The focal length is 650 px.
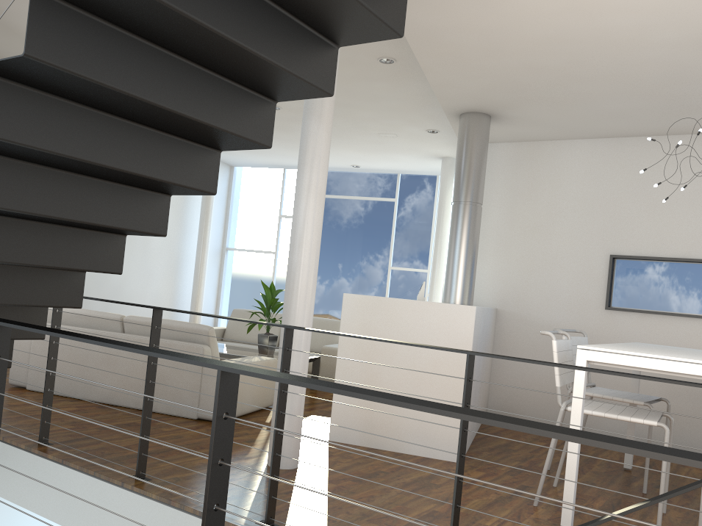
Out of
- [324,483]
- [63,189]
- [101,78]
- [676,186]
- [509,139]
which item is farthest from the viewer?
[509,139]

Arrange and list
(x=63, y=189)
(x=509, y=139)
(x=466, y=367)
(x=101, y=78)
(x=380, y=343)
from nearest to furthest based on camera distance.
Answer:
1. (x=101, y=78)
2. (x=466, y=367)
3. (x=63, y=189)
4. (x=380, y=343)
5. (x=509, y=139)

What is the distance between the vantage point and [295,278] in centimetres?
304

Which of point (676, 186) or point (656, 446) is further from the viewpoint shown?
point (676, 186)

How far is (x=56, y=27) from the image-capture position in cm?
161

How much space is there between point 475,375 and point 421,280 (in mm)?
4292

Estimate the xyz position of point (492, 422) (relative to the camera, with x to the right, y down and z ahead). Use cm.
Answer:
(17, 20, 79)

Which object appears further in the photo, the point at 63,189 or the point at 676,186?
the point at 676,186

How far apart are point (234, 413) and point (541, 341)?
435 centimetres

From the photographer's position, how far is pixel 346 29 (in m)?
2.04

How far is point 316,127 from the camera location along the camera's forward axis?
121 inches

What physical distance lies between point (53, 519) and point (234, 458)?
2.69 ft

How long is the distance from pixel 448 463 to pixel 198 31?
2549 mm

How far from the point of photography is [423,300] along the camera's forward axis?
5.07 metres

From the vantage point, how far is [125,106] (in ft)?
6.29

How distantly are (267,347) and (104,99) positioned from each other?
3533mm

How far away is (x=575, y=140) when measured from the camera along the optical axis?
508 centimetres

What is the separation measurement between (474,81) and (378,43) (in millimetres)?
641

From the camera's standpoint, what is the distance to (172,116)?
1985 millimetres

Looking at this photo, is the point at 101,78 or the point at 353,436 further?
the point at 353,436

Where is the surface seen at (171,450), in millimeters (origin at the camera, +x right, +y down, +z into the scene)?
(-868, 909, 3119)

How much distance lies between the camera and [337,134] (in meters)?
6.49

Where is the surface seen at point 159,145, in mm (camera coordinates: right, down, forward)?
(-645, -395, 2202)
